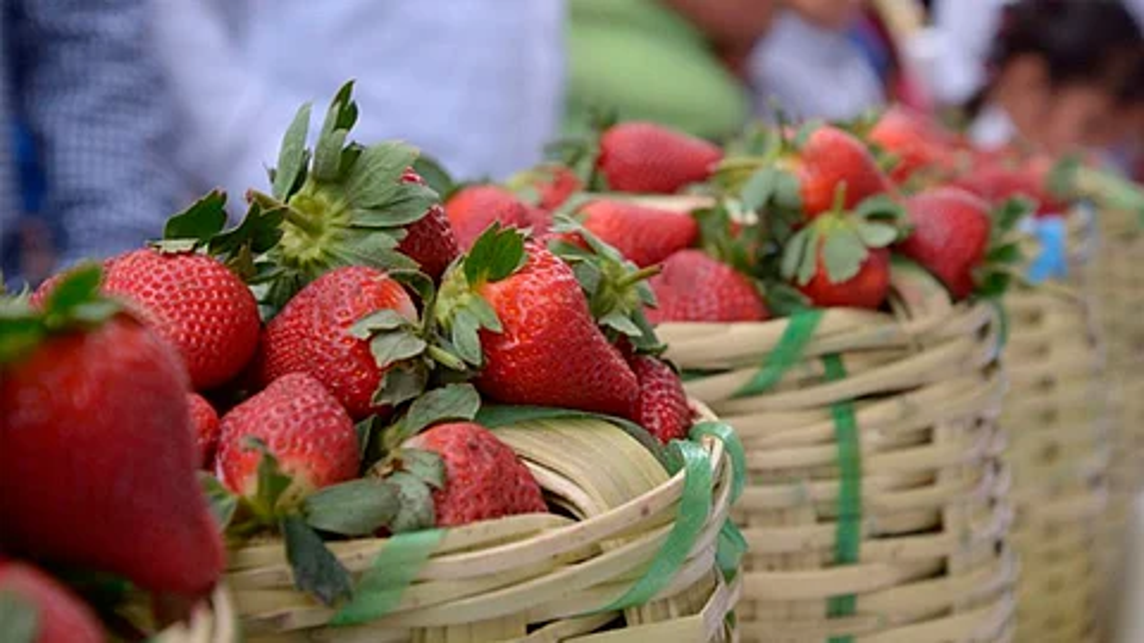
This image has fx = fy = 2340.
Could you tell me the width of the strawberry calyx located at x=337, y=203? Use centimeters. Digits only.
4.2
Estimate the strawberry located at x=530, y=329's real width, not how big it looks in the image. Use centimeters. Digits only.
3.0
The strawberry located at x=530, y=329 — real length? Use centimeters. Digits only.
4.6
